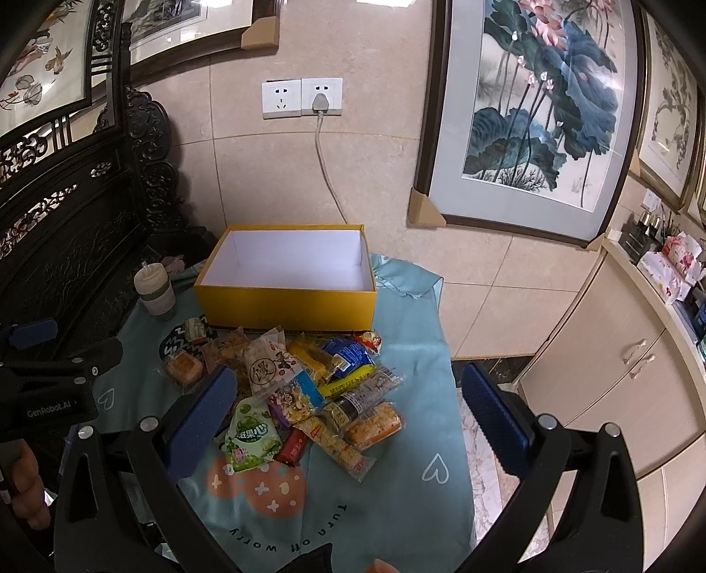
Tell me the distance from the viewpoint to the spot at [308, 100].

45.1 cm

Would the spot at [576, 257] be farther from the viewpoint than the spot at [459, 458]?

yes

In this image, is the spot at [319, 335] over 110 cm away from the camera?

no

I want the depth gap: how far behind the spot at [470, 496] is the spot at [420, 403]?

12.3 cm

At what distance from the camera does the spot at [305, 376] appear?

36.5 cm

